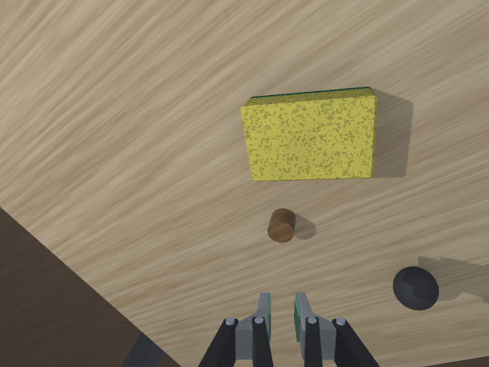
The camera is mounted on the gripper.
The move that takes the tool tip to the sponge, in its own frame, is two centimetres to the right, ten centimetres up and six centimetres forward.
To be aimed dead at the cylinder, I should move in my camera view up.
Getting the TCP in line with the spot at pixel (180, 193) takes ten centimetres to the left and four centimetres up.
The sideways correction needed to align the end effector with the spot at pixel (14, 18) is twenty-three centimetres to the left.
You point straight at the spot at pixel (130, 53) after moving thirteen centimetres to the left and seventeen centimetres up.
